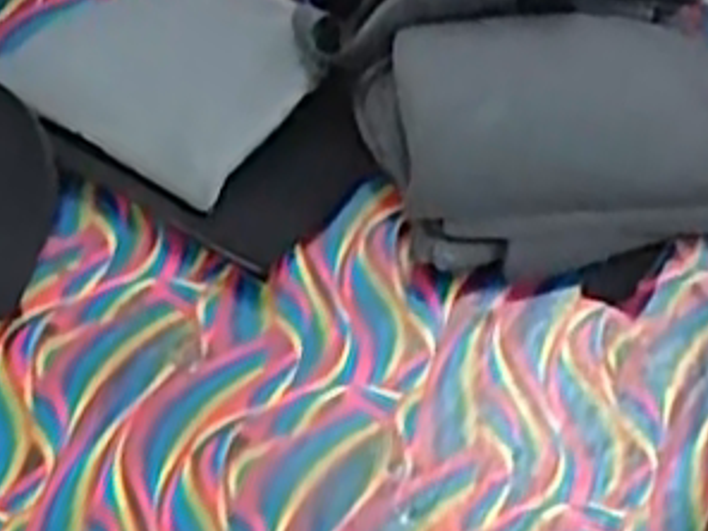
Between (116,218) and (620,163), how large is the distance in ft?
0.601

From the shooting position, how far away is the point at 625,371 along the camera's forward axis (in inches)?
17.45

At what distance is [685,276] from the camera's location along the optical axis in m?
0.461

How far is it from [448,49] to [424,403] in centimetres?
12.6

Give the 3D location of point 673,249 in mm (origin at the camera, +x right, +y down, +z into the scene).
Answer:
(111, -5, 467)

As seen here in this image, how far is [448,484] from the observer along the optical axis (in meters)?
0.427

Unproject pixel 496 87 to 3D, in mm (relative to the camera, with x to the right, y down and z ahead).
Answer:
(49, -62, 465)

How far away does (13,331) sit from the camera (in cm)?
47.4

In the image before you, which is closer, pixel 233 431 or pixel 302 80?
pixel 233 431

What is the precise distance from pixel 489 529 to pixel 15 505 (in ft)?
0.493

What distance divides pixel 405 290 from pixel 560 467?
0.085m

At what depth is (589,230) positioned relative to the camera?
1.521 ft

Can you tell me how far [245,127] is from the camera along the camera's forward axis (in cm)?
48.9

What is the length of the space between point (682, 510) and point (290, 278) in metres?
0.156

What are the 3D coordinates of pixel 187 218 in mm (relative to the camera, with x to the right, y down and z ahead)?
(-59, -17, 482)

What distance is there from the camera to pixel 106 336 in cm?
46.5

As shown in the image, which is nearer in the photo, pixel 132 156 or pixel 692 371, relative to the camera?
pixel 692 371

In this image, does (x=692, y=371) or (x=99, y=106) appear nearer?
(x=692, y=371)

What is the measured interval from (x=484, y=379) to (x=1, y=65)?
23.4 cm

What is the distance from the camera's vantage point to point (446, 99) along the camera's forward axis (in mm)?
463

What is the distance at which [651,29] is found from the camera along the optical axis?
0.511m
